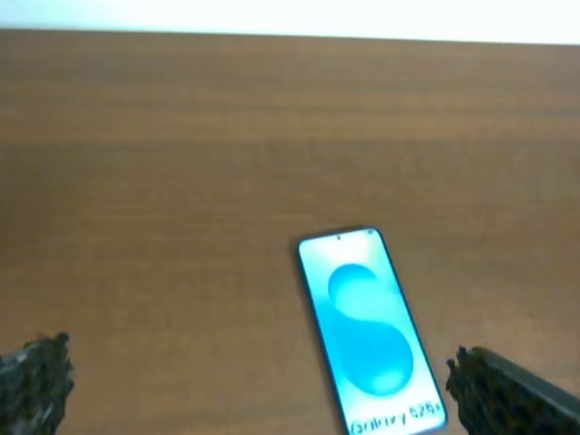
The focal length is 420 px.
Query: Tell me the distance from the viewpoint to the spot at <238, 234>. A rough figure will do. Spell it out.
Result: three hundred fifty-four millimetres
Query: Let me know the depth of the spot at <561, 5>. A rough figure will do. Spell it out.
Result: four hundred eighty-seven millimetres
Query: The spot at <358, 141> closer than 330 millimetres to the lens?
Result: no
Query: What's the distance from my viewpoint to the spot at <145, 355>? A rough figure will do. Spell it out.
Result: two hundred ninety-eight millimetres
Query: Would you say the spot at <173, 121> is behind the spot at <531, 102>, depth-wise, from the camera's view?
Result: no
